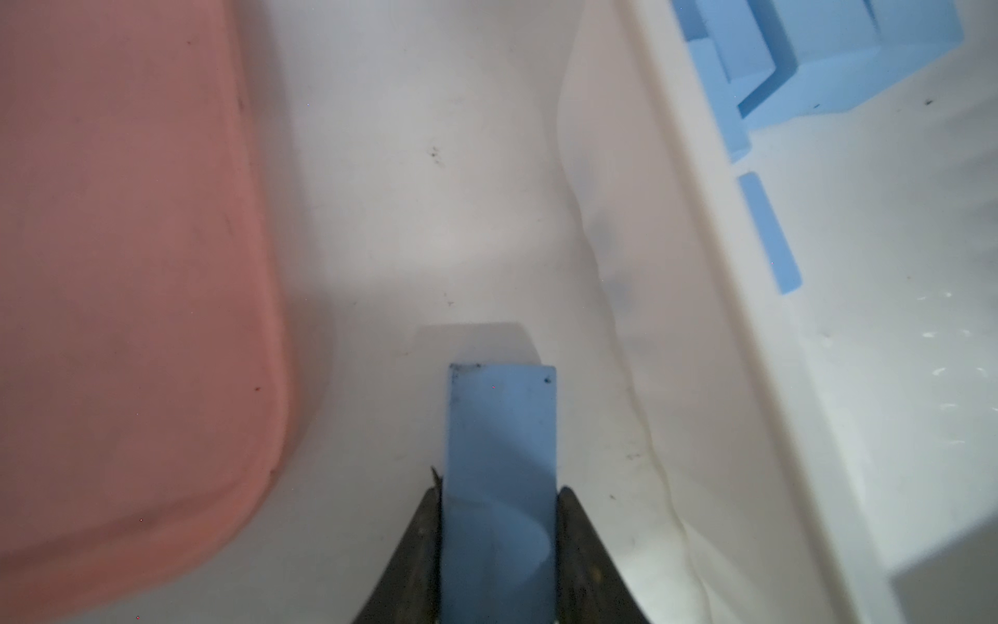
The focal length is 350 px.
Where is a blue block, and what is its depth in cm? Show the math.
Location: (500, 486)
Edges: (443, 494), (556, 495)
Size in pixels = sqrt((556 - 443)^2 + (495 - 494)^2) = 113 px
True size: about 2.7 cm
Depth = focal length * true size / size in pixels = 350 * 2.7 / 113 = 8.4 cm
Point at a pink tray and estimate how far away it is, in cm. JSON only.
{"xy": [147, 378], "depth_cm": 8.7}
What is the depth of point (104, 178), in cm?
9.0
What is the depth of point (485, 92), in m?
0.110
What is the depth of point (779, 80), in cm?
9.7
